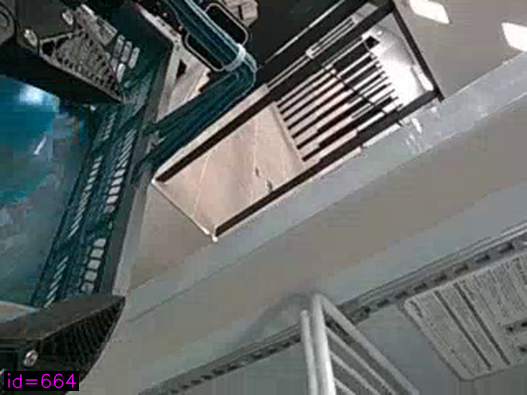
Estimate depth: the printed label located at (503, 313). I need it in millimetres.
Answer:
271 millimetres
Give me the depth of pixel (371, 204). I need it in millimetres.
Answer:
219 millimetres
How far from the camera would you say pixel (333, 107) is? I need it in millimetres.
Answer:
3768 millimetres
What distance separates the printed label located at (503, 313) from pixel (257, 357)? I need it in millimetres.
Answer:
192 millimetres
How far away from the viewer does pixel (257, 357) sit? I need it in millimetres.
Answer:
302 millimetres
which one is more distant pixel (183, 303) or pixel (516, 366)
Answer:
pixel (516, 366)
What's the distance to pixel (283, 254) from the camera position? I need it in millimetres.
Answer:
242 millimetres
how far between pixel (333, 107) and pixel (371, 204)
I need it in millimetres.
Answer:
3731 millimetres
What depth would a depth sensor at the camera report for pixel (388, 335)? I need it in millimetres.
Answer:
285 millimetres
